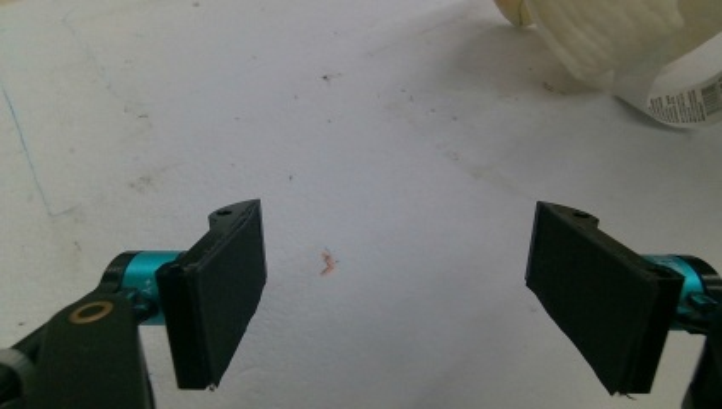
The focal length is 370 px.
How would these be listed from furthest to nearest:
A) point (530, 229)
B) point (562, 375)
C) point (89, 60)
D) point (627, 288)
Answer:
point (89, 60)
point (530, 229)
point (562, 375)
point (627, 288)

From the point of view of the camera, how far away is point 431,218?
0.179 m

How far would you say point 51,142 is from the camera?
208 mm

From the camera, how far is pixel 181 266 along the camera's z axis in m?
0.068

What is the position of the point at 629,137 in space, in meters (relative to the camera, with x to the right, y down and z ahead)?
(0.158, -0.040, 0.217)

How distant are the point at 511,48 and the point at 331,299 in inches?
9.15

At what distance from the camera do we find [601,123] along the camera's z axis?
22.4 centimetres

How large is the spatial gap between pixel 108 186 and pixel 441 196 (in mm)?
171

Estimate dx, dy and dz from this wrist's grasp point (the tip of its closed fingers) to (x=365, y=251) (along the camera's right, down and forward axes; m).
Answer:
(-0.008, 0.014, 0.054)

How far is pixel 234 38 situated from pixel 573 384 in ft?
0.970

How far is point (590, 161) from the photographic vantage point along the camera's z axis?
204 mm

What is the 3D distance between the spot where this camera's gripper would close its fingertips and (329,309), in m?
0.056

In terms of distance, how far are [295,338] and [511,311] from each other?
0.290 ft

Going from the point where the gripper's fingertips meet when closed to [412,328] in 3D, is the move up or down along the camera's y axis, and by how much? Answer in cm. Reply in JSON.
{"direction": "down", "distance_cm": 4.2}

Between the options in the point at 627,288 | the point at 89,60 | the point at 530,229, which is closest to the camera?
the point at 627,288

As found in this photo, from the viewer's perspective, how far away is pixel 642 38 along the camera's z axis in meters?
0.195

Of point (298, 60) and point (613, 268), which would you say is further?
point (298, 60)

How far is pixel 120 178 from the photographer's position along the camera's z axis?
0.630 ft

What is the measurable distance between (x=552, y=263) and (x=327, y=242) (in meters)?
0.100

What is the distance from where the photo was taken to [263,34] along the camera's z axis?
28.0cm

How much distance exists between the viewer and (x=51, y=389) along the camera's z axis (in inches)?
1.85

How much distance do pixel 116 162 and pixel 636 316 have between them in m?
0.229

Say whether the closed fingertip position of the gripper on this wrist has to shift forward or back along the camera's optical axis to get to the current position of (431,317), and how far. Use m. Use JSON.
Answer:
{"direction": "forward", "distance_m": 0.036}

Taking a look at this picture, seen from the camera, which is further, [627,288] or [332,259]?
[332,259]

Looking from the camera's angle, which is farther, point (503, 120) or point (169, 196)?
point (503, 120)

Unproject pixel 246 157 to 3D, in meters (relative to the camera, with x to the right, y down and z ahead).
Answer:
(-0.063, -0.026, 0.202)

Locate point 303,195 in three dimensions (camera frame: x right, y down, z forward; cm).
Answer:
(-2.9, -0.5, 18.7)
